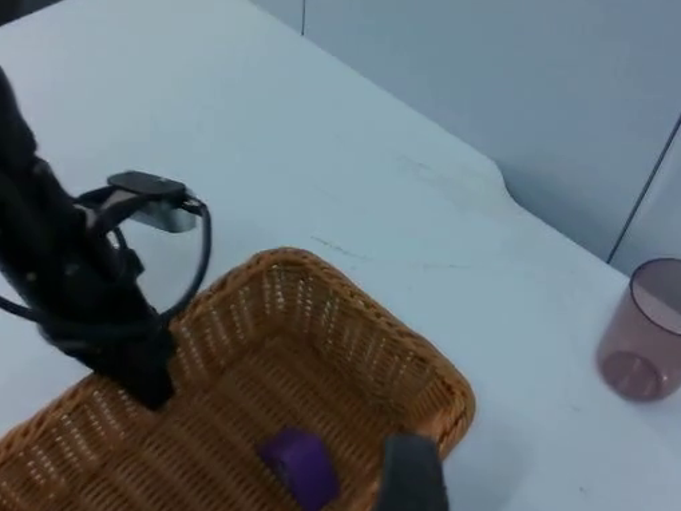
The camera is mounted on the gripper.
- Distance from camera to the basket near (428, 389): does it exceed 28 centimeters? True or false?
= true
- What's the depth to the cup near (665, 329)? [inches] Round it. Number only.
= 22
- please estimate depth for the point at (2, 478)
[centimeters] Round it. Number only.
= 49
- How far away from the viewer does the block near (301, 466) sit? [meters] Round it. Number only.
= 0.53
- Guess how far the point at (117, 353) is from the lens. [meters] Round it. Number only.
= 0.50
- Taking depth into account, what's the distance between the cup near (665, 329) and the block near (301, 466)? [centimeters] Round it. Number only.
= 26
